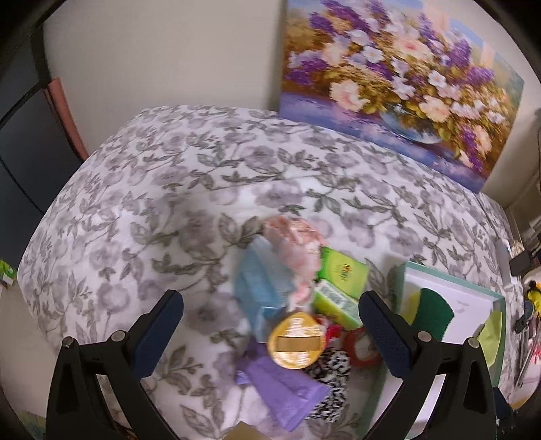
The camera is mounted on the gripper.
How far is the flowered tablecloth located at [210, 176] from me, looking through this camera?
33.9cm.
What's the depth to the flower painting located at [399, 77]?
27.1cm.
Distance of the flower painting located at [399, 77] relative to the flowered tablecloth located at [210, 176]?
43.4cm.
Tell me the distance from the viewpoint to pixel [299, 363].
15.4cm.
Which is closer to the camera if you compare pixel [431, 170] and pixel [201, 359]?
Pixel [201, 359].
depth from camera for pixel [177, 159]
36.7cm.
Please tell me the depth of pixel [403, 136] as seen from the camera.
36.4cm.
